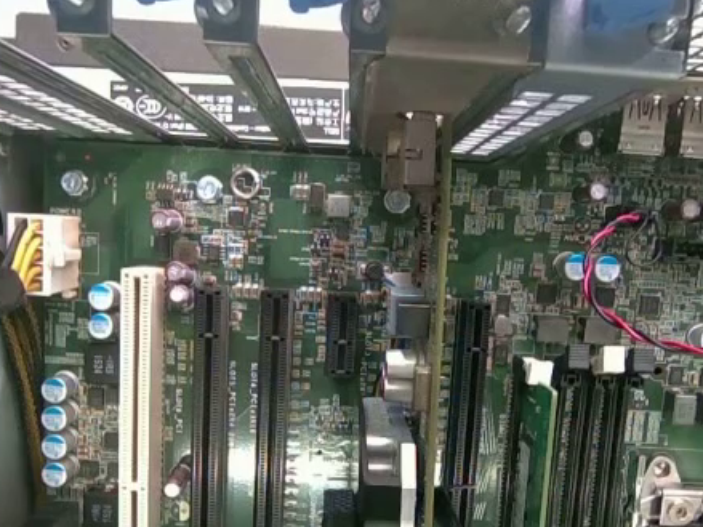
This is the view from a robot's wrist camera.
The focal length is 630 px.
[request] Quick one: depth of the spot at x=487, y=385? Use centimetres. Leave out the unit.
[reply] 20.2
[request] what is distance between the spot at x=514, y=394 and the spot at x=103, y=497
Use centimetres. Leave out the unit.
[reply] 13.9
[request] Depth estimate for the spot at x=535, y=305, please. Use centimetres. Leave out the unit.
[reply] 20.2
